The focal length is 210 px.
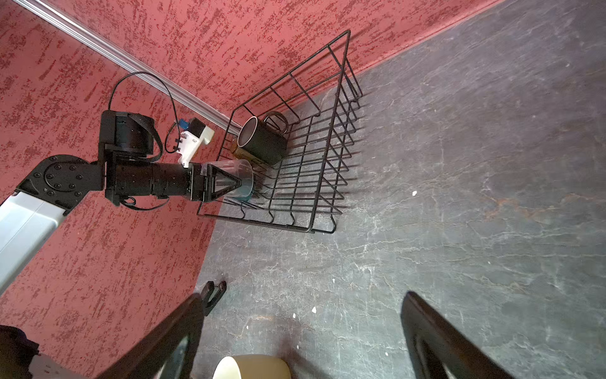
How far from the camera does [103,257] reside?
0.604 m

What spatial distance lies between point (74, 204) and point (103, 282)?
44.8cm

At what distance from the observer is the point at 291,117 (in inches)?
25.33

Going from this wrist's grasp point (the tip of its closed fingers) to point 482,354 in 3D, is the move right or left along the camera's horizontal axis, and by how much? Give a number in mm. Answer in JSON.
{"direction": "right", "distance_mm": 53}

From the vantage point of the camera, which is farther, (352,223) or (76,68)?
(76,68)

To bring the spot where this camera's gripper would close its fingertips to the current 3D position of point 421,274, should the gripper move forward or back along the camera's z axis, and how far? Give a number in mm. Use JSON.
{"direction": "forward", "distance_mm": 178}

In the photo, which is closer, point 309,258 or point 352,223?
point 352,223

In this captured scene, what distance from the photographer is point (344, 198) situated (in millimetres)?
390

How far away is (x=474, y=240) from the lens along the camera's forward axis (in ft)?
0.813

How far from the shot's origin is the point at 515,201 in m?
0.235

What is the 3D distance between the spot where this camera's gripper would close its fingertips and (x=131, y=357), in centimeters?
6.0

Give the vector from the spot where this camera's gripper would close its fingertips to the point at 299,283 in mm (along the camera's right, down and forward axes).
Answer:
(0, 124, 311)

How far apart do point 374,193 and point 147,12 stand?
645 mm

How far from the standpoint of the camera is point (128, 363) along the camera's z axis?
61mm

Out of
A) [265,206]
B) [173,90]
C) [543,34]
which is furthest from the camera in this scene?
[173,90]

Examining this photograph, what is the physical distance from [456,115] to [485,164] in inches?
3.33

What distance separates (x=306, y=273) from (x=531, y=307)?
0.292 metres

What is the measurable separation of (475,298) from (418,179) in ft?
0.496

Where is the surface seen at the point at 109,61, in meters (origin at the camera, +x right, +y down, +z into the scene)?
(-0.575, -0.350, 0.640)

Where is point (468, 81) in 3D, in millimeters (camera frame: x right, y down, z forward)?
(252, -144, 315)

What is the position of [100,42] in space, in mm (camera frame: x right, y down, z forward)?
(-570, -383, 607)

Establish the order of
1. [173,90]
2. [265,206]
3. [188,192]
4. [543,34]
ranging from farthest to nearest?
1. [173,90]
2. [265,206]
3. [188,192]
4. [543,34]

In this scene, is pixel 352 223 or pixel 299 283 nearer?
pixel 352 223

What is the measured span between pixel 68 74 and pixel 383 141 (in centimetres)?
83.4

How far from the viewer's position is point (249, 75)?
61.6 cm

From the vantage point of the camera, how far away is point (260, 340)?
1.394ft

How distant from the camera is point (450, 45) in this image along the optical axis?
0.356 metres
